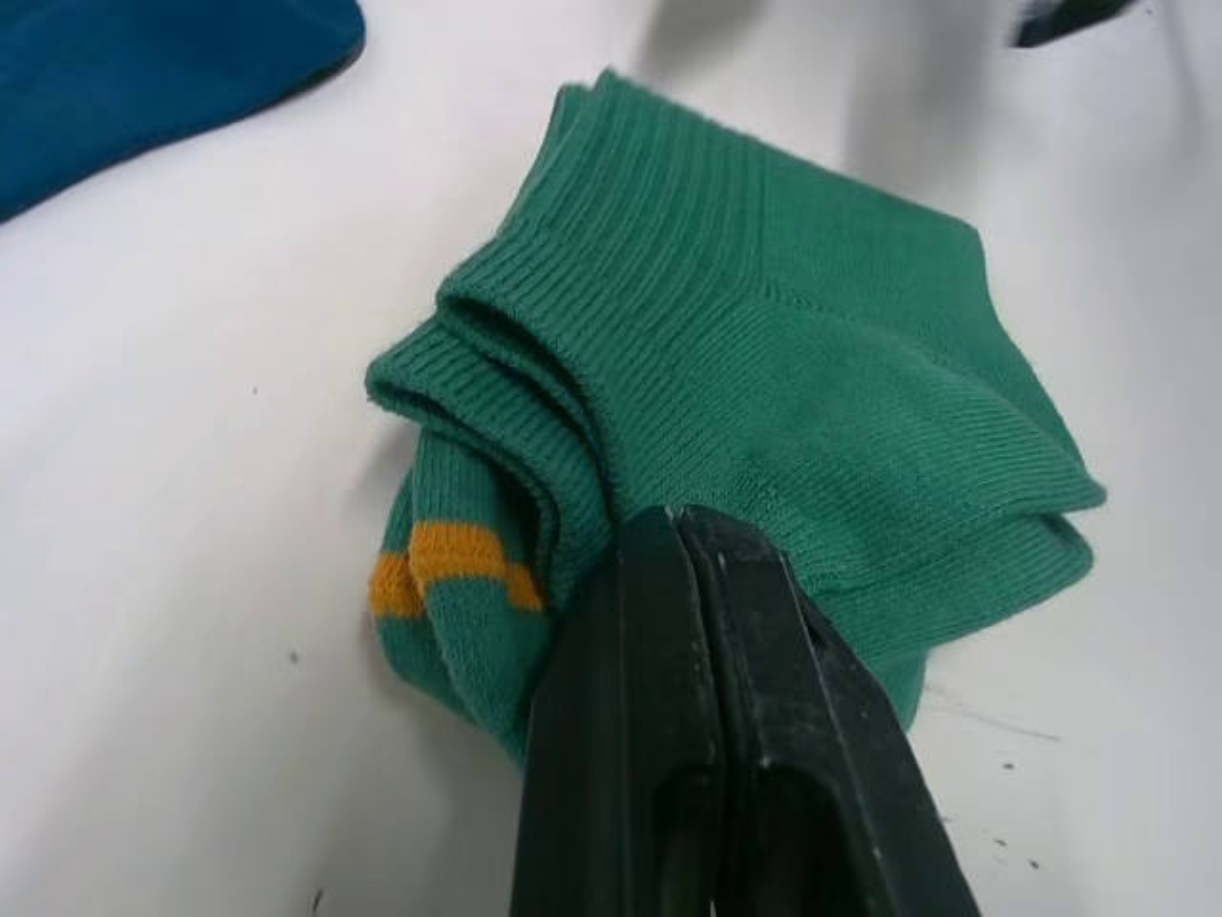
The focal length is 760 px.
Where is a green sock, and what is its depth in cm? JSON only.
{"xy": [697, 316], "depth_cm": 11.0}
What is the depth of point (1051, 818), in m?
0.113
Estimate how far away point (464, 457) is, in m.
0.088
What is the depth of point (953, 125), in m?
0.196
